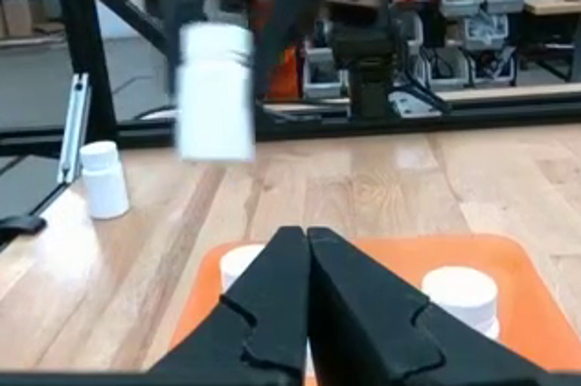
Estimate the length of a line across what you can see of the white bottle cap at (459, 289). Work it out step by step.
True size: about 3.6 cm
Edge pixels: (431, 272), (496, 311)
Size in pixels = sqrt((496 - 431)^2 + (311 - 272)^2) = 76 px
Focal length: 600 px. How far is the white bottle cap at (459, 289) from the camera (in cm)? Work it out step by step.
Distance from the camera = focal length * true size / size in pixels = 600 * 3.6 / 76 = 28.4 cm
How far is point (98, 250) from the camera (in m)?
0.534
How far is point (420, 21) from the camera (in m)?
2.368
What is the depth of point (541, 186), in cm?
55.8
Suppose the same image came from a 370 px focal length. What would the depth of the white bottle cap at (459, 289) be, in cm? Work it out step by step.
Distance from the camera = focal length * true size / size in pixels = 370 * 3.6 / 76 = 17.5 cm
